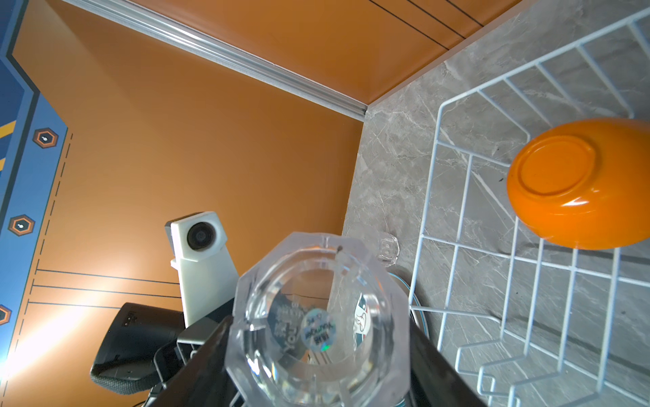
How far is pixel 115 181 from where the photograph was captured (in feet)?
1.930

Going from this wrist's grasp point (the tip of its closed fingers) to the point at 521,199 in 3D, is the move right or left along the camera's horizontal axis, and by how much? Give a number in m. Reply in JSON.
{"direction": "right", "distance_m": 0.201}

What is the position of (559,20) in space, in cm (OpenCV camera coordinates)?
(31.1, -21.2, 29.2)

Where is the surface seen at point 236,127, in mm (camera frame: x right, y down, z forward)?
(-243, -195, 681)

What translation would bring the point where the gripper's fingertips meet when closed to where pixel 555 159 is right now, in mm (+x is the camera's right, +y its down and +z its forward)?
(211, -82, 106)

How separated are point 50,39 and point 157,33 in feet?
0.754

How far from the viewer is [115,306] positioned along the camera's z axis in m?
0.592

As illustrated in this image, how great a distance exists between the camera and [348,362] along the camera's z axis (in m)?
0.077

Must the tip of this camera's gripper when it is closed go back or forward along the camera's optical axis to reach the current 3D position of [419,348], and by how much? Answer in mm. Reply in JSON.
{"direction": "back", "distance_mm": 29}

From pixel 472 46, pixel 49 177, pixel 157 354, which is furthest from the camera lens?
pixel 49 177

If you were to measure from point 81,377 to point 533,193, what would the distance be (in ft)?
3.189

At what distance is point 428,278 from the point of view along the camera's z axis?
1.277 feet

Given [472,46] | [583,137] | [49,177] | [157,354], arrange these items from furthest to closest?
1. [49,177]
2. [472,46]
3. [583,137]
4. [157,354]

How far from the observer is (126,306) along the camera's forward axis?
0.708 feet

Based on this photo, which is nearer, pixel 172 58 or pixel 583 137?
pixel 583 137

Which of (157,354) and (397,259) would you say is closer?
(157,354)

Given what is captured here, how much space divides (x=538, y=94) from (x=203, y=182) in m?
0.717

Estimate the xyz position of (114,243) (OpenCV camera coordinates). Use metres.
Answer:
(-0.525, 0.113, 0.590)

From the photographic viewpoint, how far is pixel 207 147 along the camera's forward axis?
656 mm

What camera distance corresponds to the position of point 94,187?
575 mm

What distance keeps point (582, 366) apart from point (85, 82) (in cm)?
99.0

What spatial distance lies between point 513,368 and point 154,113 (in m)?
0.848

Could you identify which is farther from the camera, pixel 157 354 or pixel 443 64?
pixel 443 64

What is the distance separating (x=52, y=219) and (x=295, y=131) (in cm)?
65.1

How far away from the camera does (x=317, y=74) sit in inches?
27.06

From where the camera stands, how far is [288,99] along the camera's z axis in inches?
28.77

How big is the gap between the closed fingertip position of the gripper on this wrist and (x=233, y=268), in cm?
12.9
